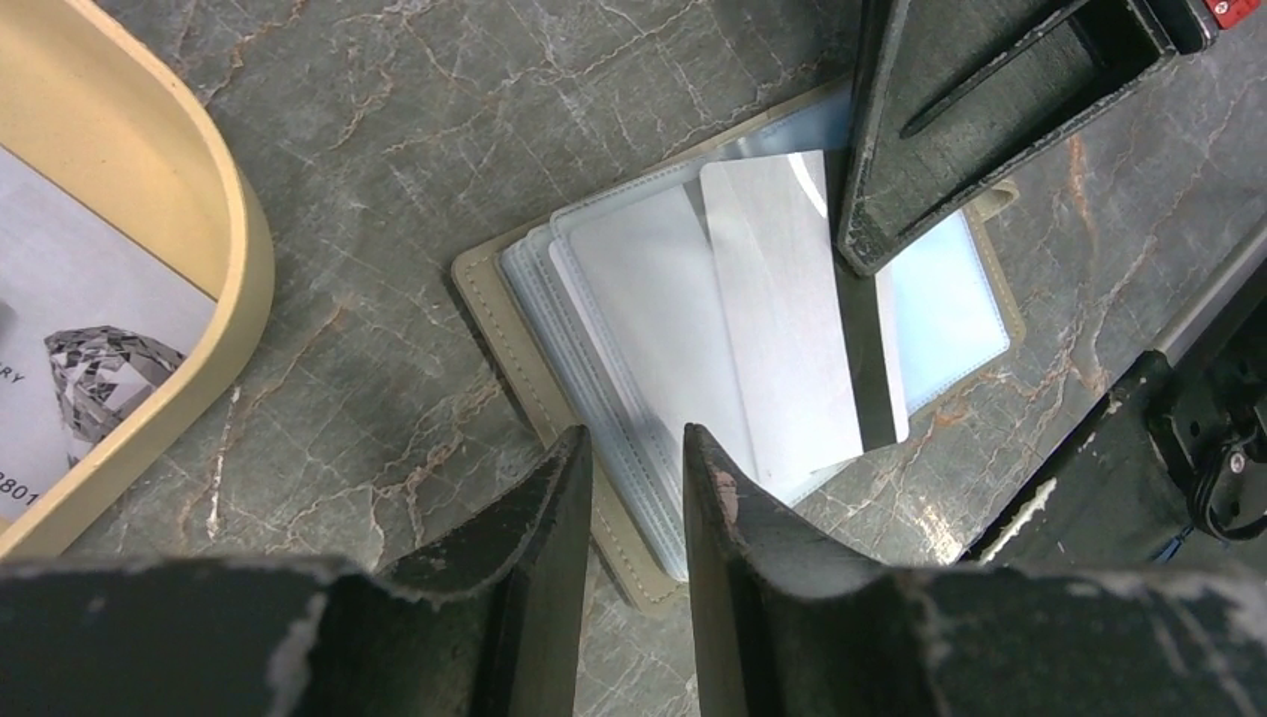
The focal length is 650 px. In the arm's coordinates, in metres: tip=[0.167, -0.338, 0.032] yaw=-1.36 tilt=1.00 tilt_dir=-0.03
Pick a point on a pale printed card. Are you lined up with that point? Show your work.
Pale printed card: at (75, 344)
Where the gripper would land if lowered vertically: (623, 439)
Offset right in the image ~ -0.111 m
Offset up in the image ~ 0.021 m
Image right, in the arm's axes = (cos(yaw), sin(yaw)) = (cos(-1.36), sin(-1.36)) = (0.209, -0.978)
Image up, in the arm's axes = (-sin(yaw), cos(yaw)) = (0.978, 0.209)
Move = offset right * image right + offset up * image up = -0.111 * (0.209, -0.978) + 0.021 * (0.978, 0.209) = (-0.003, 0.113) m
Goal = tip + move = (0.167, -0.338) + (-0.003, 0.113) = (0.164, -0.225) m
Length of the move = sqrt((-0.003)**2 + 0.113**2) = 0.113 m
Lined up (within 0.02 m)? 0.113 >= 0.02, so no
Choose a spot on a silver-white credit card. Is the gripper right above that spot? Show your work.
Silver-white credit card: at (794, 329)
Where the gripper would land if lowered vertically: (623, 439)
Offset right in the image ~ 0.047 m
Offset up in the image ~ 0.028 m
Image right, in the arm's axes = (cos(yaw), sin(yaw)) = (cos(-1.36), sin(-1.36)) = (0.209, -0.978)
Image up, in the arm's axes = (-sin(yaw), cos(yaw)) = (0.978, 0.209)
Move = offset right * image right + offset up * image up = 0.047 * (0.209, -0.978) + 0.028 * (0.978, 0.209) = (0.037, -0.040) m
Goal = tip + move = (0.167, -0.338) + (0.037, -0.040) = (0.204, -0.378) m
Length of the move = sqrt(0.037**2 + (-0.040)**2) = 0.054 m
Lined up (within 0.02 m)? 0.054 >= 0.02, so no
